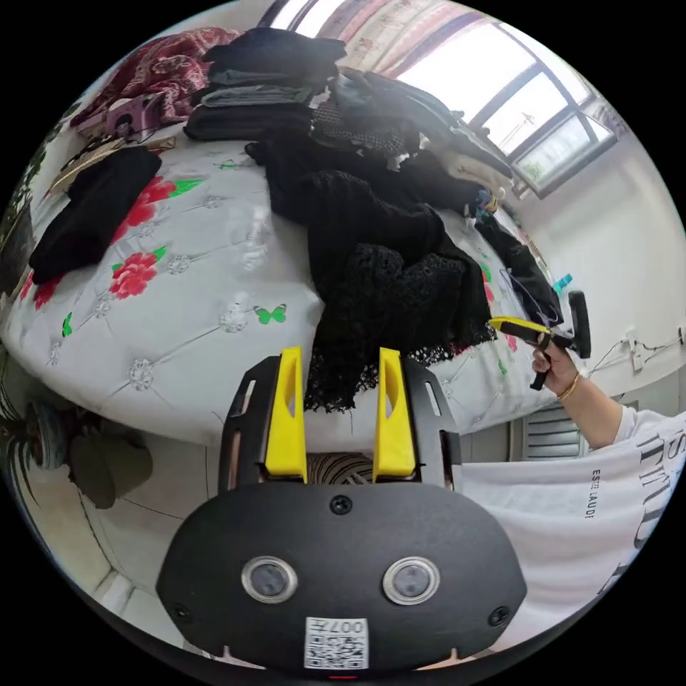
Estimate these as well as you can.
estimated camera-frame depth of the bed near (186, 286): 20.2 cm
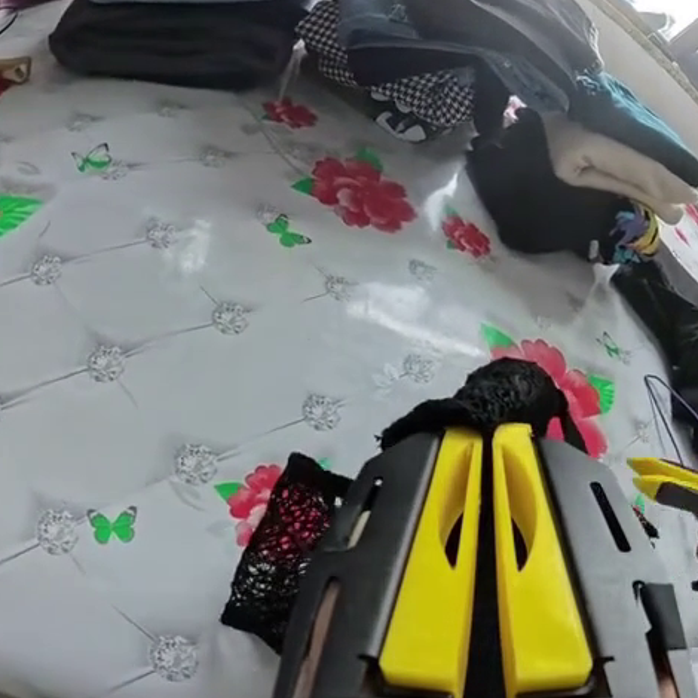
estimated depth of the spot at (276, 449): 37.3 cm
